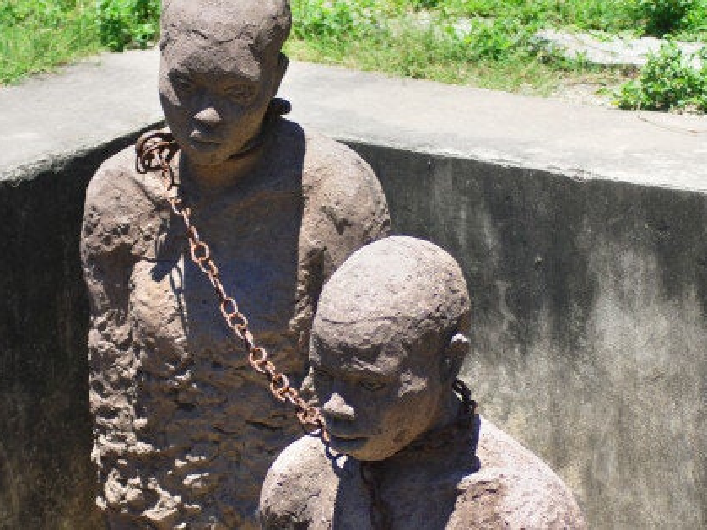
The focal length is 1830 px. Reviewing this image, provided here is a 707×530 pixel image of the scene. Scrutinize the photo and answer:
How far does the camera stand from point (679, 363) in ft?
19.0

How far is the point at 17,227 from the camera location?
234 inches

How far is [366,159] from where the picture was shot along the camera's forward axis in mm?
6297

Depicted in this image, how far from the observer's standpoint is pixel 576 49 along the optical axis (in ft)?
24.7

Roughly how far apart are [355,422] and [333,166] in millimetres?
1576

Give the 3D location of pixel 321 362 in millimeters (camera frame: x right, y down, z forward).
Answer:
(-64, 193, 3655)

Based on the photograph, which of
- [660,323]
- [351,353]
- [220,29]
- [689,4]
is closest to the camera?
[351,353]

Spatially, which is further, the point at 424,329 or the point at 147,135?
the point at 147,135

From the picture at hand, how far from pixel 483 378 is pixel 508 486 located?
2.59 m

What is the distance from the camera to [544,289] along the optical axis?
603 cm

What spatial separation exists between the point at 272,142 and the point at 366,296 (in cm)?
163

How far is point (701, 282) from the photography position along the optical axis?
5682 mm

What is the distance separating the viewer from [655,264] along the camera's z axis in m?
5.77

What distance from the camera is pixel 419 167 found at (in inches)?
244

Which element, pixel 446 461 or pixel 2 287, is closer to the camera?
pixel 446 461

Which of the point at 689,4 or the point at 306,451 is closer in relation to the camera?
the point at 306,451

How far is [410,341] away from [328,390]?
0.69 feet

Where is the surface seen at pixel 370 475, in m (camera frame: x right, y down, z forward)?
(0.03, 0.43, 3.79)

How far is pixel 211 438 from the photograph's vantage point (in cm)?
527

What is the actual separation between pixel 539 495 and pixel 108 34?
4327 millimetres

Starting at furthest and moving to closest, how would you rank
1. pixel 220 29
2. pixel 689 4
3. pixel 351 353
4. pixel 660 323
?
pixel 689 4 → pixel 660 323 → pixel 220 29 → pixel 351 353

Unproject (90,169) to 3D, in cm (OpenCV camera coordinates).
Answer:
(-89, -32, 620)

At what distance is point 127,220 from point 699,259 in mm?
1774
